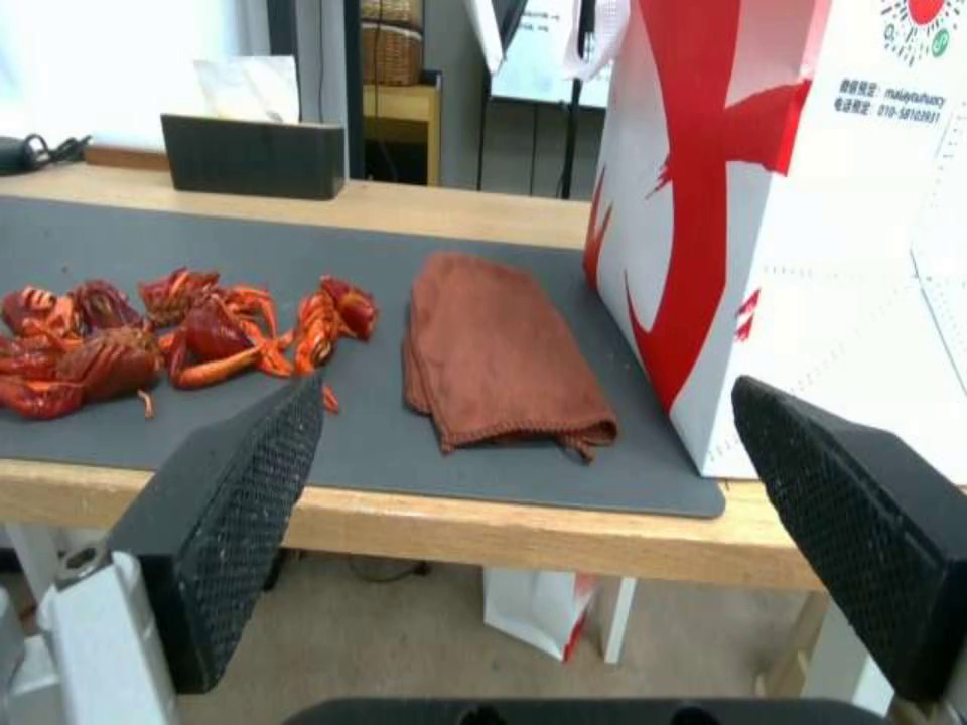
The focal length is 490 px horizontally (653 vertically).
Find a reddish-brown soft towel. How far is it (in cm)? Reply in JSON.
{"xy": [495, 366], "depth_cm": 33.4}
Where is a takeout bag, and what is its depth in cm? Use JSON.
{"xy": [774, 144], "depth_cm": 22.8}
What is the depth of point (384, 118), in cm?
232.3
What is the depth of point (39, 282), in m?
0.425
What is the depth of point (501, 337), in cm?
36.7
